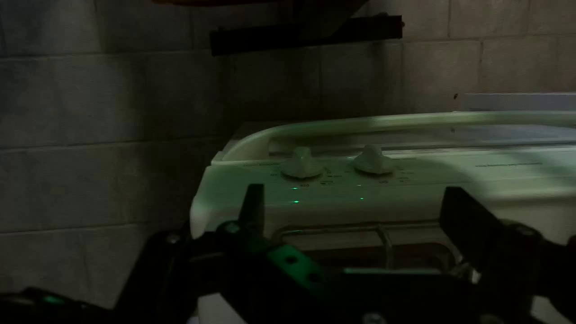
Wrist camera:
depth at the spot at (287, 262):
91 mm
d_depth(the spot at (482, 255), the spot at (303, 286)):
48 mm
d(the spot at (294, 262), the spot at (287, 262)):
2 mm
